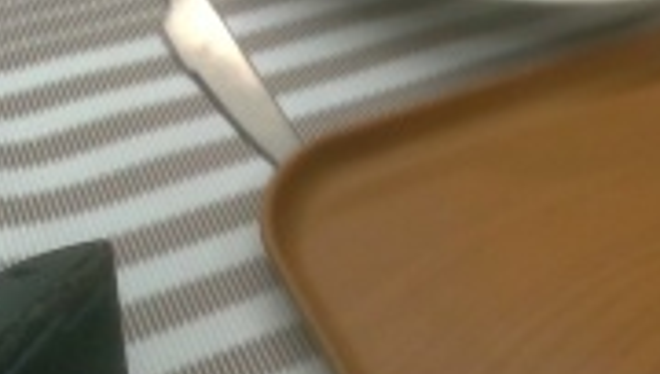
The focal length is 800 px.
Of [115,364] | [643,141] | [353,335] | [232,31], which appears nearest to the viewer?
[115,364]

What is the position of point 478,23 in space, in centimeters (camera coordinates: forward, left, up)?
(27.9, -5.3, 5.7)

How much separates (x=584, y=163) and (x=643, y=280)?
0.140 feet

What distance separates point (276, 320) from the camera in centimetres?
19.6

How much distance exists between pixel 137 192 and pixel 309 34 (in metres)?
0.09

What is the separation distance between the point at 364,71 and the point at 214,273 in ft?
0.30

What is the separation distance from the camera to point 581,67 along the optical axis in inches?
9.93

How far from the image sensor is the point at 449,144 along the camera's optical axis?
9.15 inches

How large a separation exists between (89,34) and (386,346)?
152 millimetres

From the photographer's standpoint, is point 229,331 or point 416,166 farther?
point 416,166

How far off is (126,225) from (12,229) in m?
0.03

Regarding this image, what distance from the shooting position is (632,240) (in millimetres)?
210

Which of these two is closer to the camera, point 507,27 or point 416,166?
point 416,166

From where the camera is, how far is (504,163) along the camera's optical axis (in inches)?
8.98

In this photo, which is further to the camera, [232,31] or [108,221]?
[232,31]

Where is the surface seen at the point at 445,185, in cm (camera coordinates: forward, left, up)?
(22.3, -3.3, 0.0)

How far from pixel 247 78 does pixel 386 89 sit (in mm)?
44

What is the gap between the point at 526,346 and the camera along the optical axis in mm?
188

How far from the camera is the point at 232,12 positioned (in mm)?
281

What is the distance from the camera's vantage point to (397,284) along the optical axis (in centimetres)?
19.9

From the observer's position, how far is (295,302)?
0.18 metres

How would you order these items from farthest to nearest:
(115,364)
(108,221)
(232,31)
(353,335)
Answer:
(232,31), (108,221), (353,335), (115,364)

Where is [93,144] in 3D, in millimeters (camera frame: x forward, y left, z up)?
(235, 67, 12)
